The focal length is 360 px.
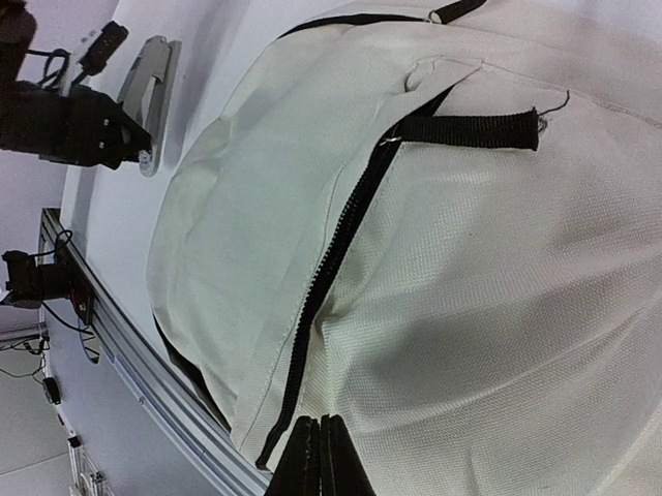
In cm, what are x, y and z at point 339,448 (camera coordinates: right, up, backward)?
(0.4, -4.5, -7.1)

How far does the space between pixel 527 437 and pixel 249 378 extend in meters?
0.141

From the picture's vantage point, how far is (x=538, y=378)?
79 mm

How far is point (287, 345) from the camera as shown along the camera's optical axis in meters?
0.163

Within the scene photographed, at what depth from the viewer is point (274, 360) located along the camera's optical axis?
0.549ft

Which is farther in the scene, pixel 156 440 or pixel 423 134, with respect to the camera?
pixel 156 440

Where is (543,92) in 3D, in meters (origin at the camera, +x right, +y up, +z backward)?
(0.094, 0.066, -0.122)

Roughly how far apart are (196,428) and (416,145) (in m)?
0.396

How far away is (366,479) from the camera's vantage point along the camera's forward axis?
0.214 ft

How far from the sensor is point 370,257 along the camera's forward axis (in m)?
0.114

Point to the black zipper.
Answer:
(341, 233)

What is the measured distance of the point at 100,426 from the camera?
0.537 metres

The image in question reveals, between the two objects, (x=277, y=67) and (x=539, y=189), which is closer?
(x=539, y=189)

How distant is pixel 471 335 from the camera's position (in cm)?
8.8

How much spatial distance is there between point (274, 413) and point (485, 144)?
151mm

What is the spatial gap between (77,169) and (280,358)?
597 millimetres

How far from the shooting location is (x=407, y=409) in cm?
9.6

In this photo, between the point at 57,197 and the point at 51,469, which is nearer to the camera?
the point at 57,197
